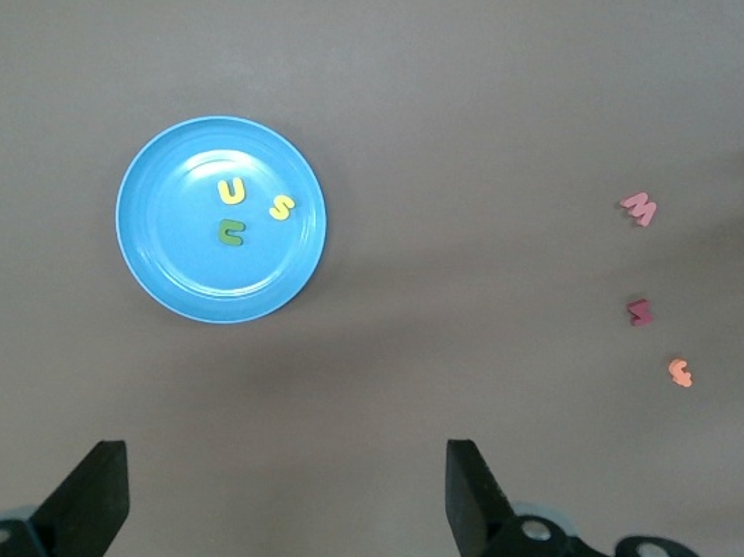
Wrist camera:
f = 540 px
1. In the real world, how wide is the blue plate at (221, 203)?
19.6 centimetres
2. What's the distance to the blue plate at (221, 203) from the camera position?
52.5 centimetres
